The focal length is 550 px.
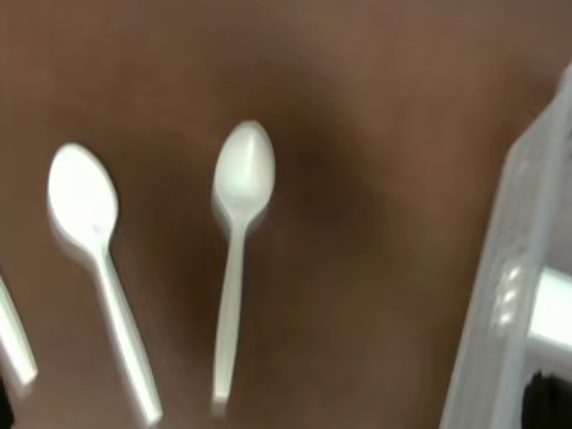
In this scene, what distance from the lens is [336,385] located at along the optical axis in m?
0.324

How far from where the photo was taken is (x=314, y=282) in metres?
0.343

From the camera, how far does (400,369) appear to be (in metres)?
0.333

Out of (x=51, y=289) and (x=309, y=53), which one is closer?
(x=51, y=289)

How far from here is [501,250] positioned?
1.100 feet

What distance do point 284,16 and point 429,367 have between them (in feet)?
0.880

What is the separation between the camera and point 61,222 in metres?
0.323

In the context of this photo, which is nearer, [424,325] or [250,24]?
[424,325]

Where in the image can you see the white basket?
[510,326]

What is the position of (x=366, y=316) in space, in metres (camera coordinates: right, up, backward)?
(0.049, -0.063, -0.341)

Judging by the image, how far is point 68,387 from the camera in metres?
0.299

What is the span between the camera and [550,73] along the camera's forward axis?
43.2 cm

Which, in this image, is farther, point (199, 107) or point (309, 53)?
point (309, 53)

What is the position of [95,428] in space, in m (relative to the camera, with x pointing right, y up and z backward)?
(-0.104, -0.117, -0.295)

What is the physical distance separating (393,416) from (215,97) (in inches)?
9.25

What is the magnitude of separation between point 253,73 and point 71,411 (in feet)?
0.812

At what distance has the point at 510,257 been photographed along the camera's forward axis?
1.033 ft

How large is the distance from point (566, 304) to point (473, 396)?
0.330 ft
